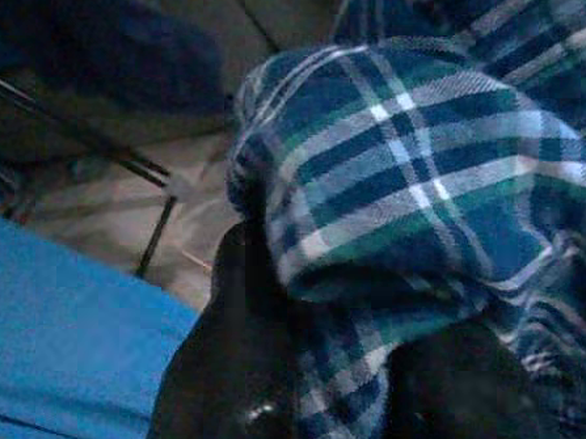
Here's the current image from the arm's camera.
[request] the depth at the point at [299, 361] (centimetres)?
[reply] 6.4 centimetres
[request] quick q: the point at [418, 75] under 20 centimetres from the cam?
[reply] yes
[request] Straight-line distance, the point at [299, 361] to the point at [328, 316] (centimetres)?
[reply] 0.6 centimetres
